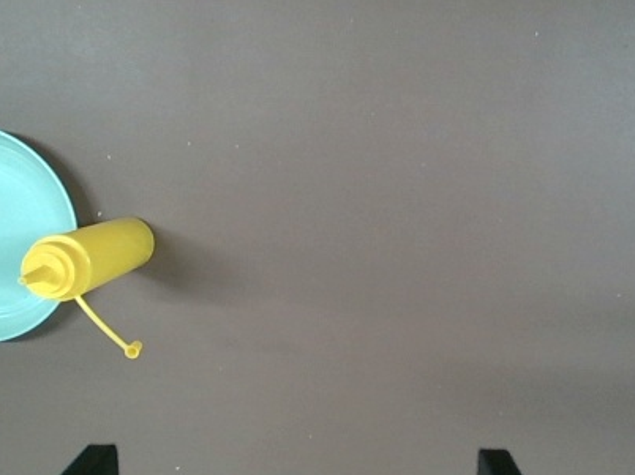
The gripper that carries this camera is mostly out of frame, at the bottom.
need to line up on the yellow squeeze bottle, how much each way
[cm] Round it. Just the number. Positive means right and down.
-17, -1
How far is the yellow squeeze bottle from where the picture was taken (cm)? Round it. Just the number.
40
